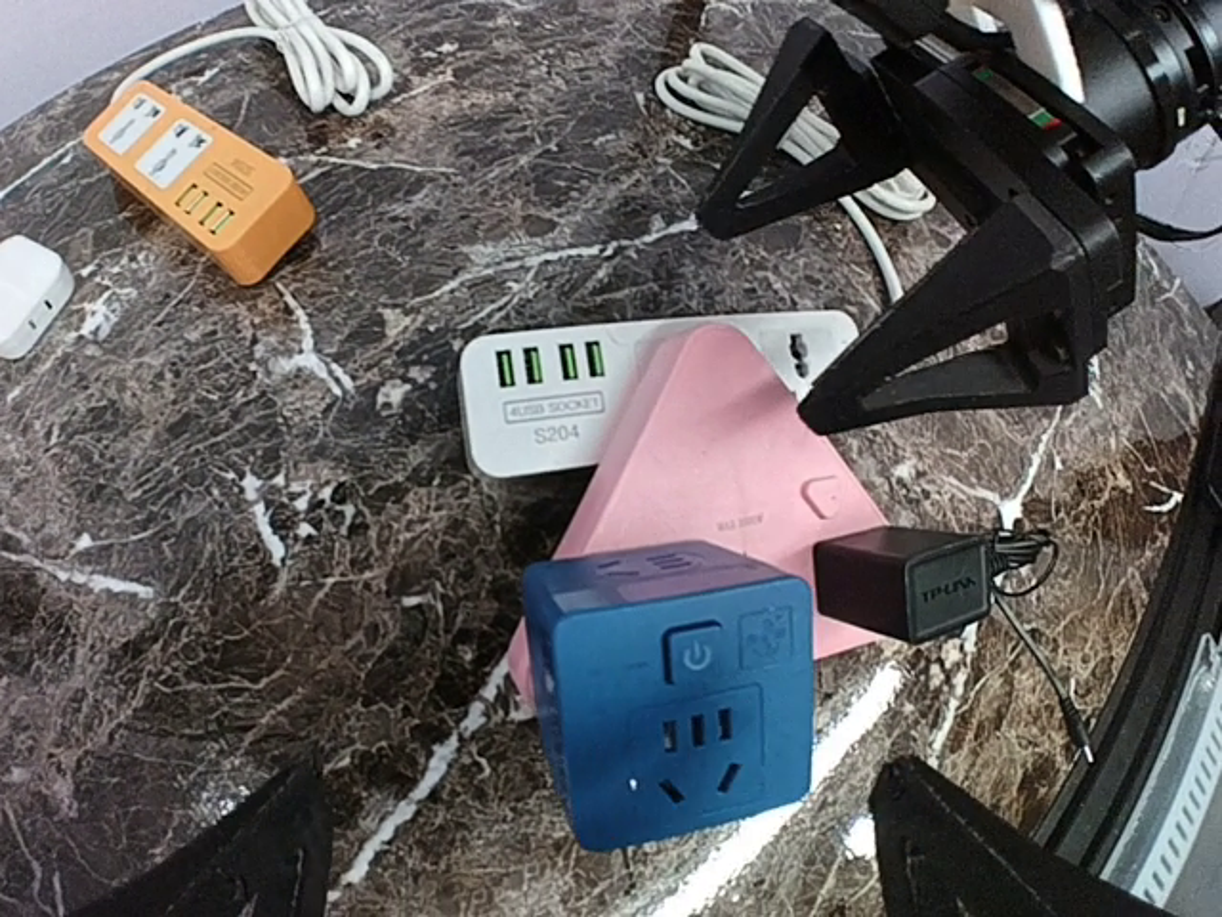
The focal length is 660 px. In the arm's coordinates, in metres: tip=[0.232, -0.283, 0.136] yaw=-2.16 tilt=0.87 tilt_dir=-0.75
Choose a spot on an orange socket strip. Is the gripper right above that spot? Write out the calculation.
Orange socket strip: pixel (235, 199)
Where the gripper would land: (575, 792)
Error right in the image ≈ -0.144 m
Error up in the image ≈ 0.216 m
Image right, in the arm's axes = (cos(yaw), sin(yaw)) = (cos(-2.16), sin(-2.16)) = (-0.556, -0.831)
Image up, in the arm's axes = (-sin(yaw), cos(yaw)) = (0.831, -0.556)
Move = error right · image right + error up · image up = -0.144 · (-0.556, -0.831) + 0.216 · (0.831, -0.556) = (0.260, 0.000) m
Goal = tip + move = (0.232, -0.283) + (0.260, 0.000) = (0.492, -0.283) m
Distance to move = √(0.260² + 0.000²) = 0.260 m
Lined up (within 0.02 m)? 0.260 ≥ 0.02, so no
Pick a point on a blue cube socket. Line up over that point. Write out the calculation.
Blue cube socket: pixel (673, 650)
Where the gripper would land: (575, 792)
Error right in the image ≈ 0.018 m
Error up in the image ≈ 0.029 m
Image right, in the arm's axes = (cos(yaw), sin(yaw)) = (cos(-2.16), sin(-2.16)) = (-0.556, -0.831)
Image up, in the arm's axes = (-sin(yaw), cos(yaw)) = (0.831, -0.556)
Move = error right · image right + error up · image up = 0.018 · (-0.556, -0.831) + 0.029 · (0.831, -0.556) = (0.014, -0.031) m
Goal = tip + move = (0.232, -0.283) + (0.014, -0.031) = (0.246, -0.314) m
Distance to move = √(0.014² + (-0.031)²) = 0.034 m
Lined up before the move (within 0.02 m)? 0.034 ≥ 0.02, so no
